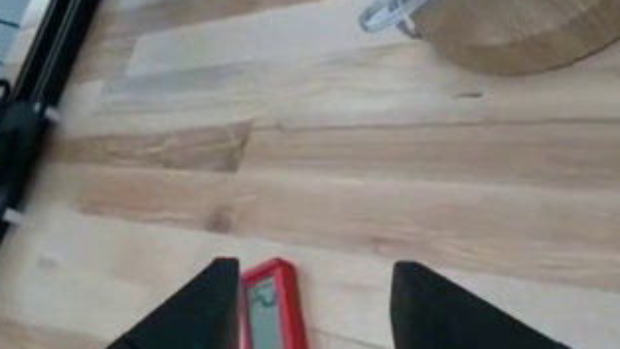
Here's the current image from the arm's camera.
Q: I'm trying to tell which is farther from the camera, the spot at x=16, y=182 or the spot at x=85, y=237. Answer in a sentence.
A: The more distant is the spot at x=16, y=182.
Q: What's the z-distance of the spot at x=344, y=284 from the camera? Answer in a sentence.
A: That's 349 mm.
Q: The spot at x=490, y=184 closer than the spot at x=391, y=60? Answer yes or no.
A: Yes
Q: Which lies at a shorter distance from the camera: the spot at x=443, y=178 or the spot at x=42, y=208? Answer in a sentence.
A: The spot at x=443, y=178 is in front.
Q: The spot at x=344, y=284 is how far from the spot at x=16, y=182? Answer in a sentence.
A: It comes to 392 mm.
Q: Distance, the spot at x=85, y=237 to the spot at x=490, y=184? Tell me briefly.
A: approx 339 mm
